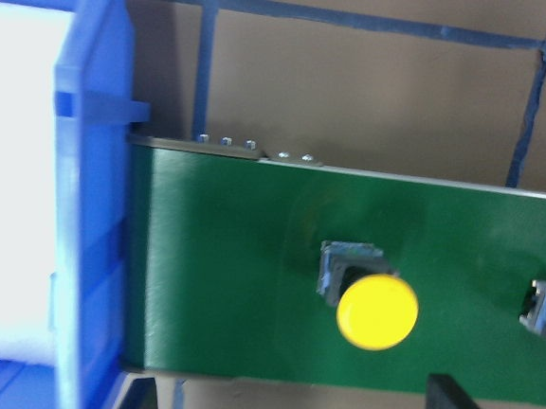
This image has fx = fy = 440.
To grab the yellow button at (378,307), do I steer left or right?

right

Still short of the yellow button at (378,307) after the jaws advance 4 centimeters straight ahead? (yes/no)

yes

